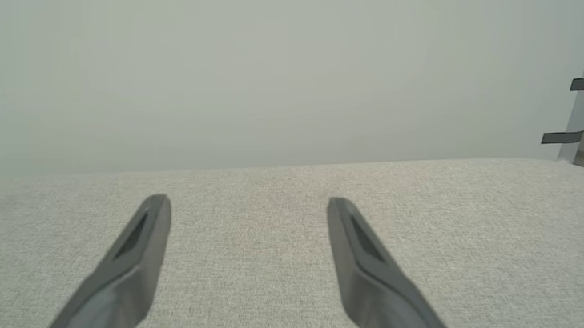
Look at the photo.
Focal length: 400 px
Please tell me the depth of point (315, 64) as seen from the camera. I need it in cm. roughly 66.9 cm
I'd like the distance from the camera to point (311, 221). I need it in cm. roughly 37.1 cm
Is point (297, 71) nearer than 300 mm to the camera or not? no
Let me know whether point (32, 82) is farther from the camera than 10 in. yes
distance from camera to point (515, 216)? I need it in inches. roughly 15.1 in
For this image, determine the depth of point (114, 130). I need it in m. roughly 0.713 m
